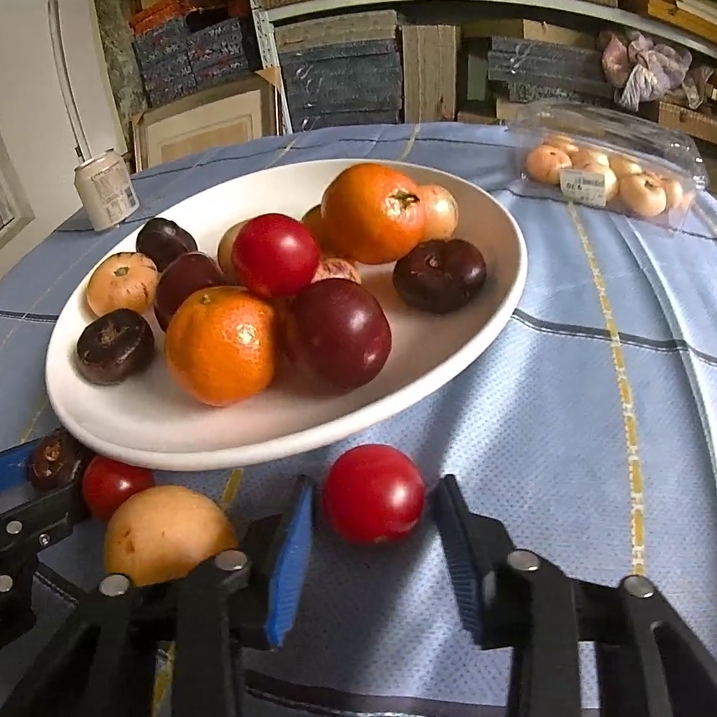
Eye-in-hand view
If one sentence says the white plate near (141, 420) is not left of centre and another says the white plate near (141, 420) is not right of centre, which sentence is correct, the second or the first?
[A] the first
[B] the second
=> B
A puck slides from the blue checked cloth near (660, 411) horizontally toward the right border of the image. Will it go over the image's central vertical line?
[A] no
[B] yes
=> A
